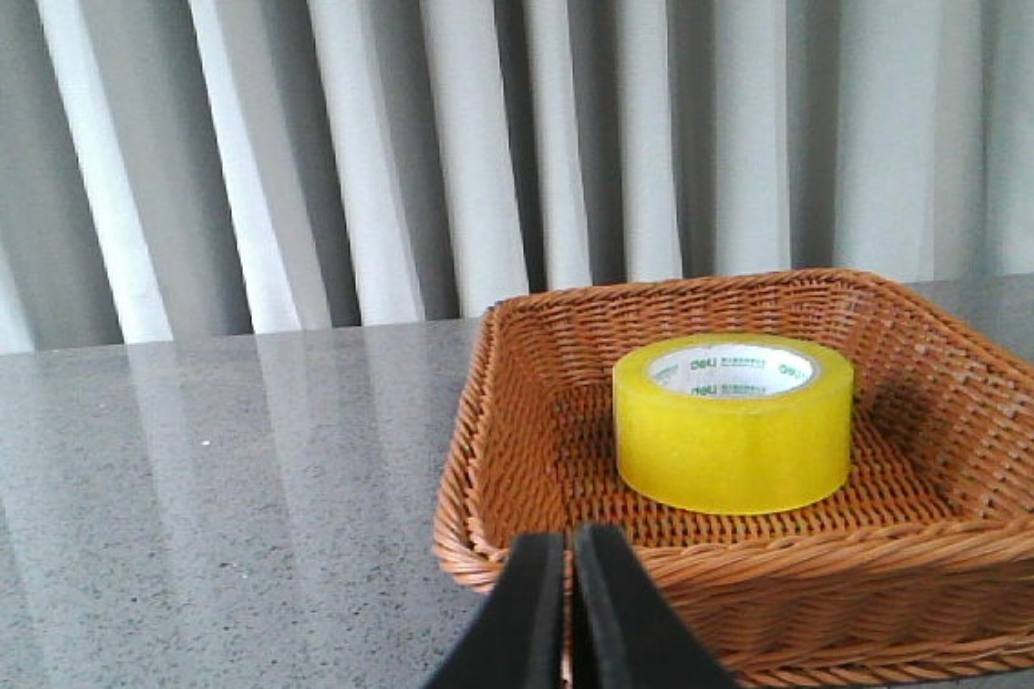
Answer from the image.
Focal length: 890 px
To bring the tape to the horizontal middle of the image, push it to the left.
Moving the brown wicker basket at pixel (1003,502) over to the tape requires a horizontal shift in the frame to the left.
